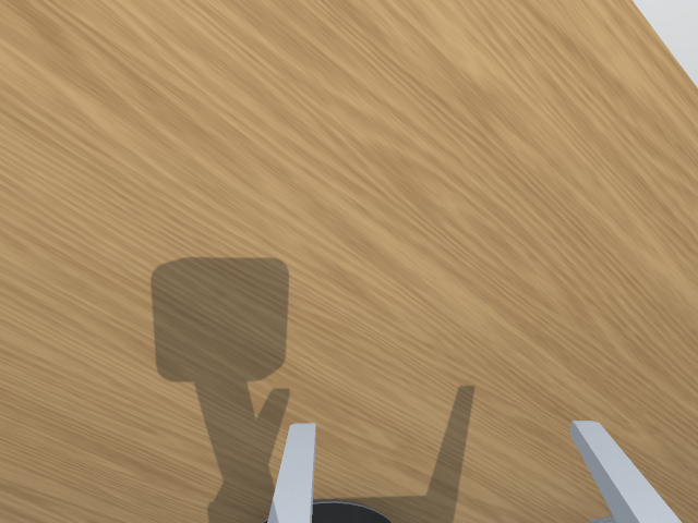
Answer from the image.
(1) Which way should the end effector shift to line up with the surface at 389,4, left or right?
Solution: left
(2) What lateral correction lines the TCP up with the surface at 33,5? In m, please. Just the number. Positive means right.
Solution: -0.113
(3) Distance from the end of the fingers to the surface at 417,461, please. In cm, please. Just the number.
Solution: 14.5
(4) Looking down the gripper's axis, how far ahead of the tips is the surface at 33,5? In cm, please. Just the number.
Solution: 5.9
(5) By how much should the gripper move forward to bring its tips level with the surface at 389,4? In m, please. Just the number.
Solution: 0.066
